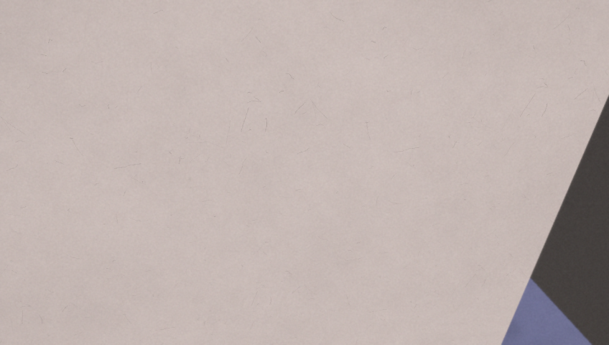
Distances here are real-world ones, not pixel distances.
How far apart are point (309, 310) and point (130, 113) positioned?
106 millimetres

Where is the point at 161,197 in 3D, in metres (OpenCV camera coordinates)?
(-0.042, 0.007, 0.180)

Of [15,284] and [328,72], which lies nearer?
[328,72]

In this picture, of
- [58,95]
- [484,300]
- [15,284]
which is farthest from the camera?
[484,300]

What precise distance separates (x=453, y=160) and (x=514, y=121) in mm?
21

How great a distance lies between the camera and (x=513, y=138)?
18.0 cm

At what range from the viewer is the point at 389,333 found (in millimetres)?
243

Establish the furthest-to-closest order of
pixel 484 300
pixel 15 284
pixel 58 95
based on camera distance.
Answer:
pixel 484 300
pixel 15 284
pixel 58 95

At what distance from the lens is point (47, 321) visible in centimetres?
21.3

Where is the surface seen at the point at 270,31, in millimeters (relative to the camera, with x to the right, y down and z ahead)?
(-8, -34, 147)

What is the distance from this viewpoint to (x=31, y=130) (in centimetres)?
15.9

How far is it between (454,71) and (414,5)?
2.4 centimetres

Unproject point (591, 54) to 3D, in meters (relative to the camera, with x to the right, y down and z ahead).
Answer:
(0.077, -0.032, 0.163)

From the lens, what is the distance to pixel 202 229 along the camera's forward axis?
0.626 ft

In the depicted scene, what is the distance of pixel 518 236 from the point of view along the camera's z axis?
211 mm

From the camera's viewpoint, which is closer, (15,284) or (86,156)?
(86,156)

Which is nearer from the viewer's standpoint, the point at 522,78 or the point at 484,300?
the point at 522,78

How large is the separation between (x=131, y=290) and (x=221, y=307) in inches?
1.28

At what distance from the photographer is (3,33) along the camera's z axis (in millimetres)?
140

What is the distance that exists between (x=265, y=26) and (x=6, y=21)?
5.9 centimetres

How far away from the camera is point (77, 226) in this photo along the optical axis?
183 mm

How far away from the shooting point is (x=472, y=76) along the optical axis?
0.535 feet
